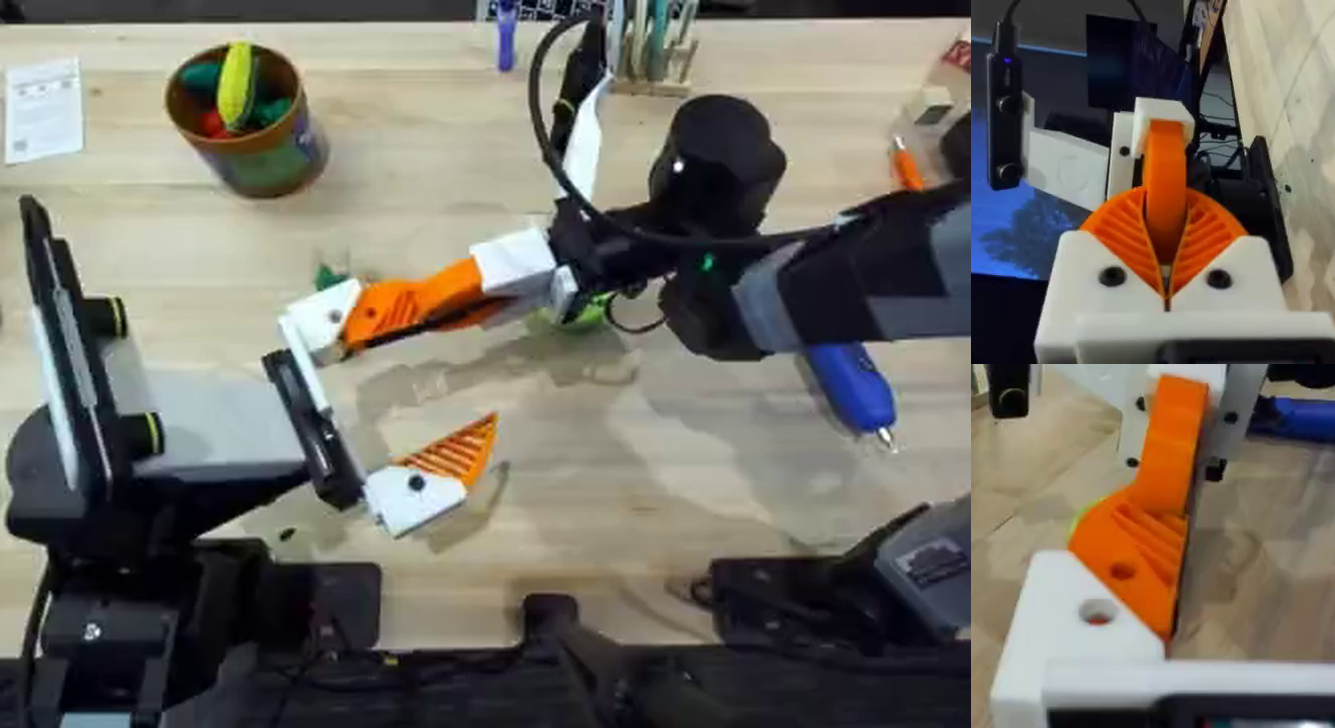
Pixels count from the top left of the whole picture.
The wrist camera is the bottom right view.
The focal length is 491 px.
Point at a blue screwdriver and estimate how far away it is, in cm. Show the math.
Location: (1314, 418)
Edges: (1318, 441), (1321, 399)
Apparent span = √((1321 - 1318)² + (441 - 399)²) = 42 px
True span ≈ 4.7 cm
Distance from the camera = focal length × true span / apparent span = 491 × 4.7 / 42 = 54.9 cm
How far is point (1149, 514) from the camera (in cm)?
16.5
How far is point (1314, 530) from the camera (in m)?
0.447
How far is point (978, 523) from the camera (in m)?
0.442
